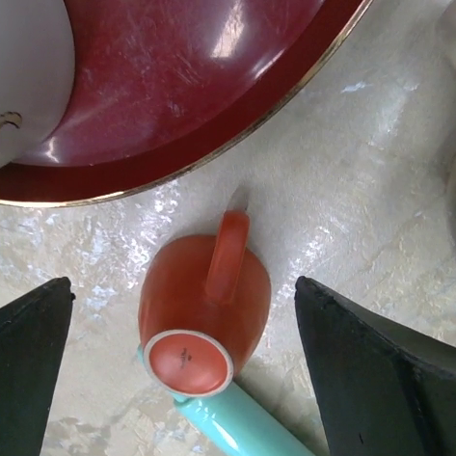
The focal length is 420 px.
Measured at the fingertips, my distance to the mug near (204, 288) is 0.03 m.
